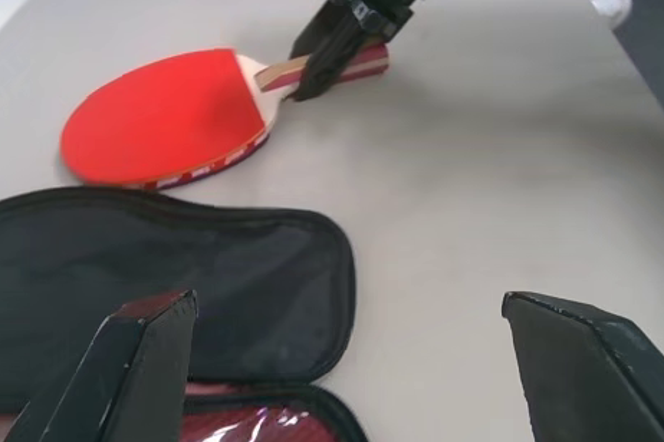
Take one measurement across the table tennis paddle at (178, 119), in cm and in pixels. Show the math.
Real size ≈ 18.9 cm
Opposite edges: (63, 158), (297, 80)
Size in the image = √((297 - 63)² + (158 - 80)²) = 247 px
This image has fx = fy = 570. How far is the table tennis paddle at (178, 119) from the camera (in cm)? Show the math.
Distance from the camera = focal length × real size / size in the image = 570 × 18.9 / 247 = 43.6 cm
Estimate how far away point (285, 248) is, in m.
0.325
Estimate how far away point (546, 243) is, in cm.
29.8
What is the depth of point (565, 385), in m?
0.082
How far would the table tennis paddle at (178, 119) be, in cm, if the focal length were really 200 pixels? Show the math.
Distance from the camera = focal length × real size / size in the image = 200 × 18.9 / 247 = 15.3 cm
